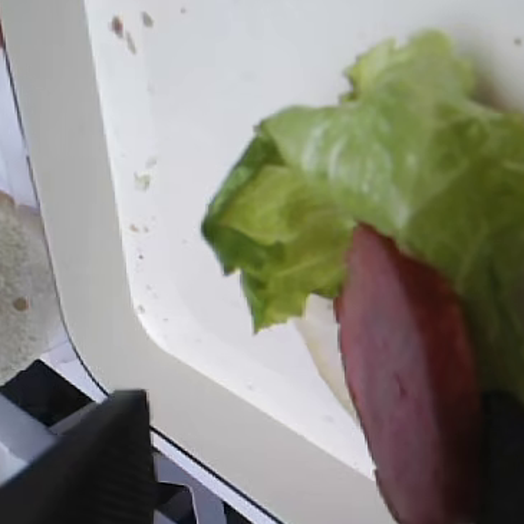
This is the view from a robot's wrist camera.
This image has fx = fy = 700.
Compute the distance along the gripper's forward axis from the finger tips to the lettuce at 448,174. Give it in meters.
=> roughly 0.009 meters
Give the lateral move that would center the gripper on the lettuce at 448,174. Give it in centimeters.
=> right: 2.2 centimeters
